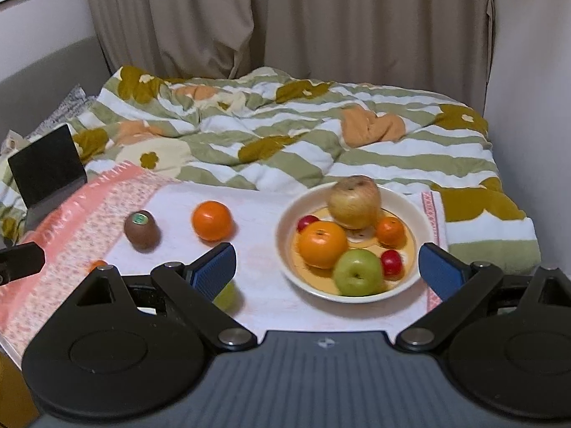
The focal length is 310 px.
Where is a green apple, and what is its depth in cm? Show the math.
Position in the image: (358, 272)
Edge pixels: (332, 272), (382, 272)
Span in the image = 382 − 332 = 50 px
Actual span ≈ 5.2 cm
Distance from the camera = focal length × actual span / span in the image = 310 × 5.2 / 50 = 32.2 cm
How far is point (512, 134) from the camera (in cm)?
100.2
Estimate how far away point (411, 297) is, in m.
0.33
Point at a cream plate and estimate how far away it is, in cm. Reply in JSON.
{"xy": [315, 199], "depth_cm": 44.0}
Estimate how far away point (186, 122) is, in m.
1.07
